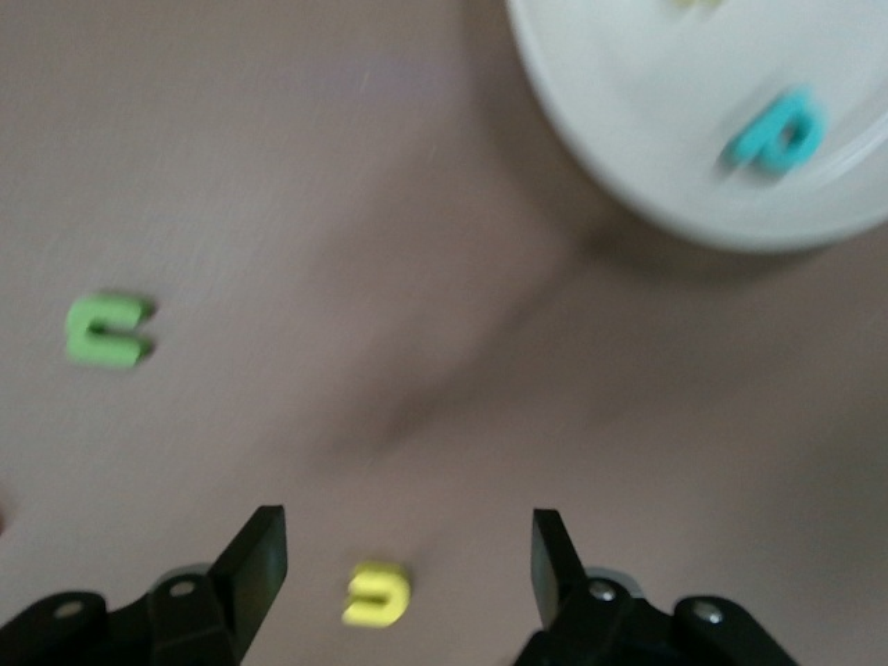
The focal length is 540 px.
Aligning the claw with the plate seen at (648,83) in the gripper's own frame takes 3.3 in right and 5.7 in up.
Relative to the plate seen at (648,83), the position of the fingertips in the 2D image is lower.
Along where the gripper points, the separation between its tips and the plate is 1.7 in.
